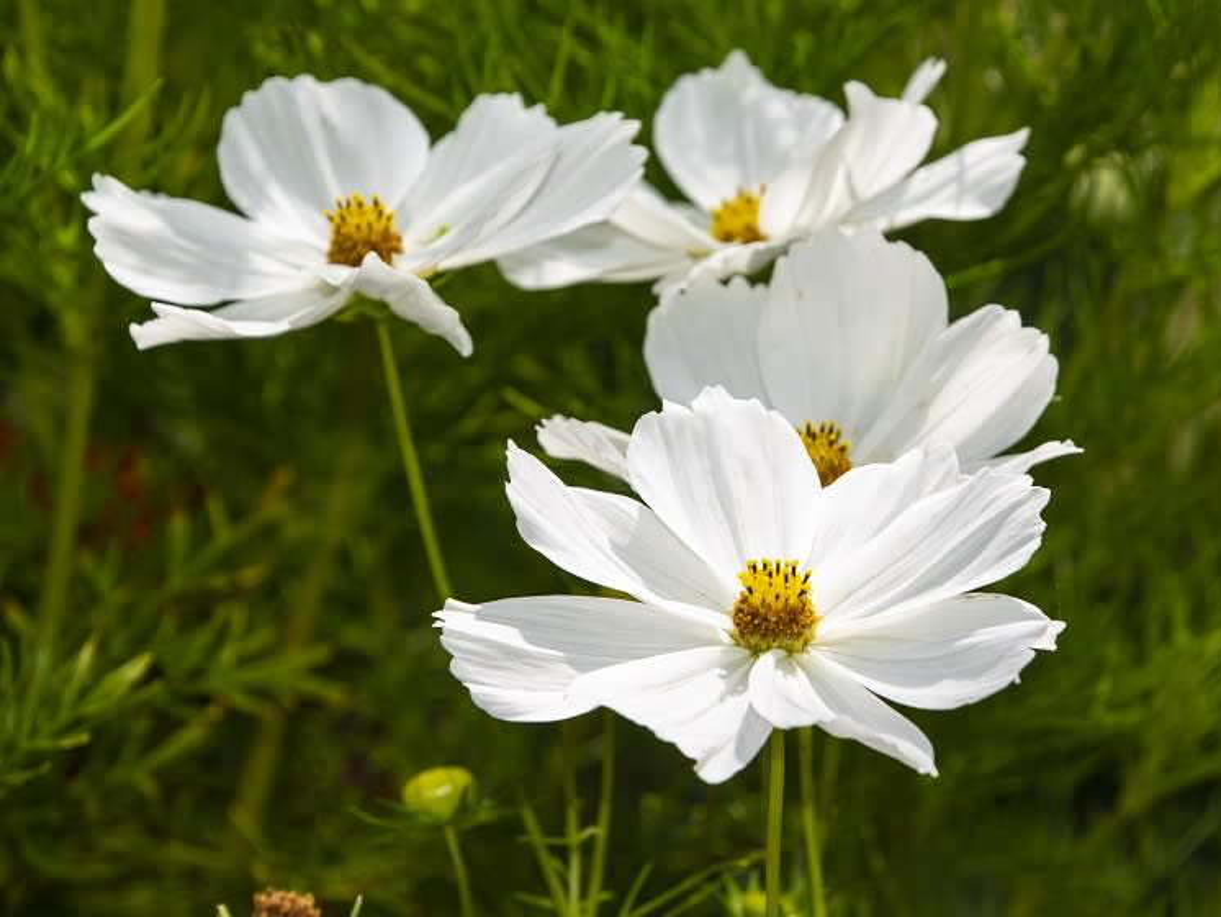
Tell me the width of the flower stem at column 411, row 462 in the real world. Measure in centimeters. Approximately 0.2 centimeters.
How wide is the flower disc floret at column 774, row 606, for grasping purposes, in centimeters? Something like 1.1 centimeters.
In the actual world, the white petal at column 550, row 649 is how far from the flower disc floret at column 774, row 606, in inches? My estimate is 1.1 inches.
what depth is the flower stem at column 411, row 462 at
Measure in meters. It's 0.406 meters away.
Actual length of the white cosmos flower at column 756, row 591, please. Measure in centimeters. I'd guess 7.6 centimeters.
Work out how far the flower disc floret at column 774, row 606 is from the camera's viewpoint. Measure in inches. It's 14.6 inches away.
